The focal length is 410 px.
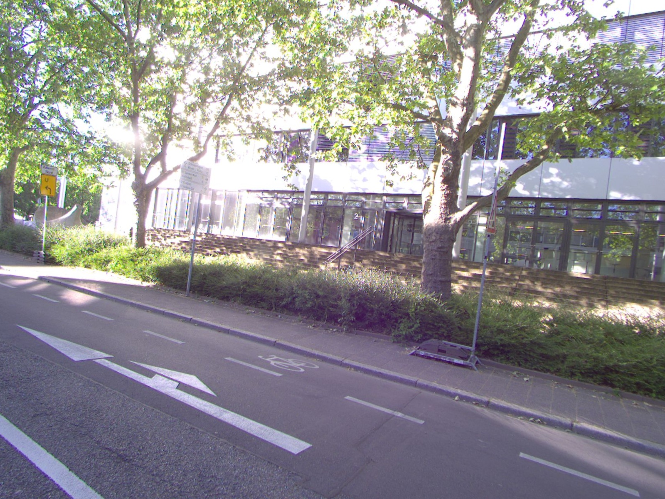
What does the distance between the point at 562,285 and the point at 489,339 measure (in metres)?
7.91

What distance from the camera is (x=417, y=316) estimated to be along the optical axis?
815 cm

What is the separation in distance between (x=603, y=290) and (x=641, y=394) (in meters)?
7.86

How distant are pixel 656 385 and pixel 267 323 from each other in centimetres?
687

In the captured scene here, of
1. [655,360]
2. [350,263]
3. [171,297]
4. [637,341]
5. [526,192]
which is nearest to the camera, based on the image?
[655,360]

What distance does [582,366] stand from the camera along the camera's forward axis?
6925 millimetres

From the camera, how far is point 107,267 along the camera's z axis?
530 inches

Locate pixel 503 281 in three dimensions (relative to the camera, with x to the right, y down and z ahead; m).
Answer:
(5.88, 1.09, 14.51)

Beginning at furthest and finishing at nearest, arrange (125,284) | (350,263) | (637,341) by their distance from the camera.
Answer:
(350,263), (125,284), (637,341)

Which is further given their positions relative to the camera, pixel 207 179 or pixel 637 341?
pixel 207 179

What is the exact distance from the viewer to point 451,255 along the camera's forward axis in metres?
8.78

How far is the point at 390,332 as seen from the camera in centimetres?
850

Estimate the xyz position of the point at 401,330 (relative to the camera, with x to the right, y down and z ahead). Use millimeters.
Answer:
(1396, 1581, 8354)

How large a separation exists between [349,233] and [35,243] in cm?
1558

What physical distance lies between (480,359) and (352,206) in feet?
58.3

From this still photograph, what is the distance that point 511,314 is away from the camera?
844cm

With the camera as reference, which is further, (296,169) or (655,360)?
(296,169)

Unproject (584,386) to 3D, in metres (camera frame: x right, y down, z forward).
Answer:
(4.05, 2.13, 6.80)

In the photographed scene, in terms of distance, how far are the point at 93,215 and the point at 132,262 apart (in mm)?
45894

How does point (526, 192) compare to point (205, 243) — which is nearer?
point (526, 192)

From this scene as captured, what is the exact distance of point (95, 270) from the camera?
13.6 meters

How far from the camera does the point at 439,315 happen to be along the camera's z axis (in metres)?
8.04

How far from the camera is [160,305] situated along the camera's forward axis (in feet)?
31.0
